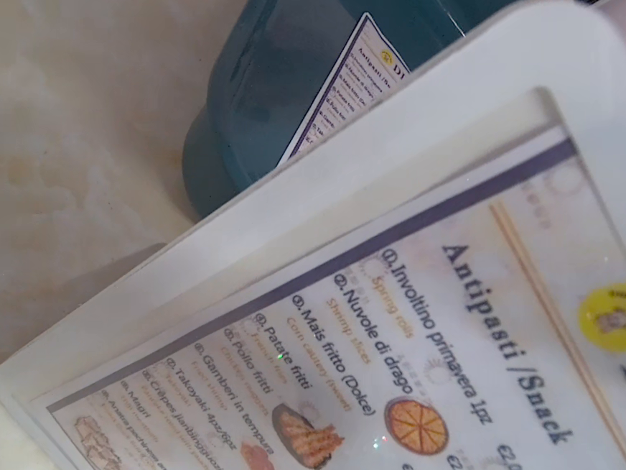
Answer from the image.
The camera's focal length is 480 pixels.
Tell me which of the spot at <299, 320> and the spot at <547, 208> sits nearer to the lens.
the spot at <547, 208>

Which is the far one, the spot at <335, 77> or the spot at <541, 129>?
the spot at <335, 77>

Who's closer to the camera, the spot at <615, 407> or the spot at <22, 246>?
the spot at <615, 407>

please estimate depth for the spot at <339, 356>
approximately 10.5 cm

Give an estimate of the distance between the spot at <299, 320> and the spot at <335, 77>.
approximately 27.6 cm

